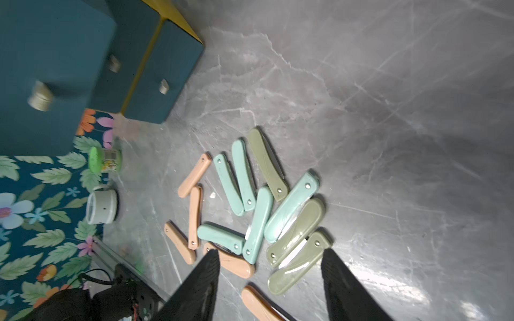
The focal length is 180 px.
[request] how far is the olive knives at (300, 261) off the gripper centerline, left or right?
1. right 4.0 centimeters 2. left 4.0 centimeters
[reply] 1
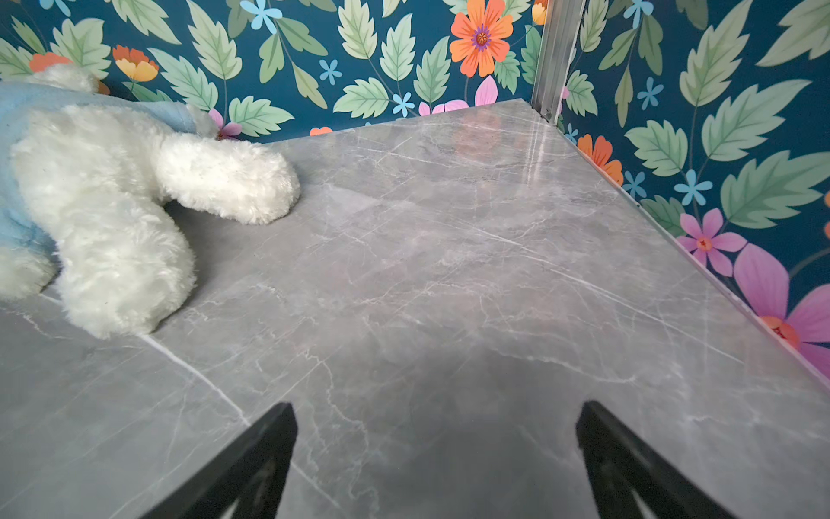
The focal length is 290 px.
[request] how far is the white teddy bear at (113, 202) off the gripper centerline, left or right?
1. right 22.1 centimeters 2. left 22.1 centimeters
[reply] 2
